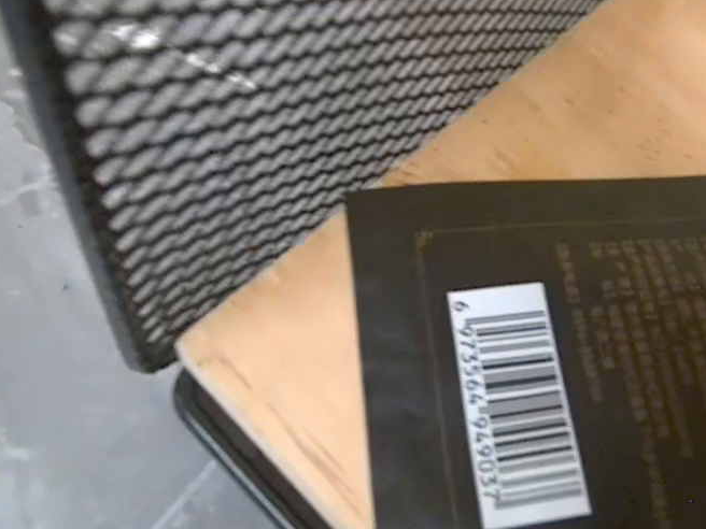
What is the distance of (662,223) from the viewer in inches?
5.24

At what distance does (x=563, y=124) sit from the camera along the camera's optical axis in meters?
0.15

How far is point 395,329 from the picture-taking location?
0.12 metres

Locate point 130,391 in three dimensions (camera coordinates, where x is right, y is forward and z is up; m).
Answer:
(-0.034, 0.123, -0.019)

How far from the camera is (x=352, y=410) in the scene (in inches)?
4.34

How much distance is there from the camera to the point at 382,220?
0.13m

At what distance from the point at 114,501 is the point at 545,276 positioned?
7.6 centimetres

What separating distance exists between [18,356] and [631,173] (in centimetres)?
11.4

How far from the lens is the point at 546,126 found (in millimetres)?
146

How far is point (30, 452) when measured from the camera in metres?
0.12

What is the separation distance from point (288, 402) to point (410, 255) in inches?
1.22

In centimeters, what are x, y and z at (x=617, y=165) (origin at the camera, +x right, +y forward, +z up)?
(5.5, 14.2, 1.9)

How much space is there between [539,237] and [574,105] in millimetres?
37

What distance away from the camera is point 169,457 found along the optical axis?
0.12 m

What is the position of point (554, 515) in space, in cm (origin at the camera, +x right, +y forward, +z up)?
(3.1, 10.4, -3.5)

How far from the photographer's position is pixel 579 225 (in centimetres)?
13.0

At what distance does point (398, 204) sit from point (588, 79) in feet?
0.19
